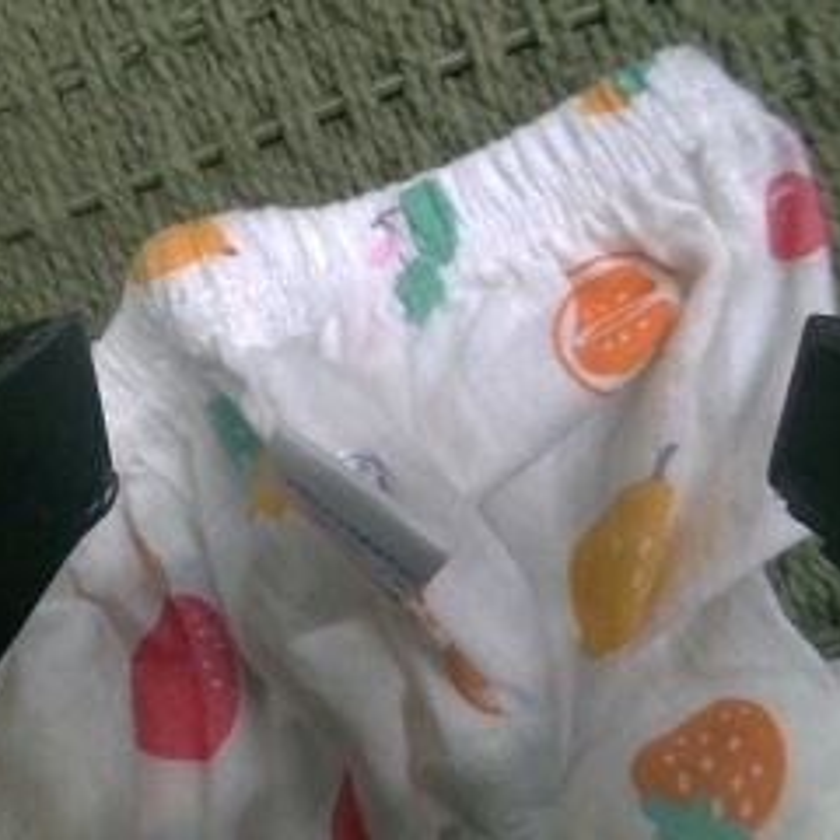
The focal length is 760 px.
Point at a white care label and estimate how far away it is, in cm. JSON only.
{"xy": [337, 484], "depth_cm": 7.3}
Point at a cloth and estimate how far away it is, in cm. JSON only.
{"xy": [407, 621], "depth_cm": 9.8}
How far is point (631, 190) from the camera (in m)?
0.122
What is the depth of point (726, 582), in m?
0.126
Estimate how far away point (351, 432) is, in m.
0.099
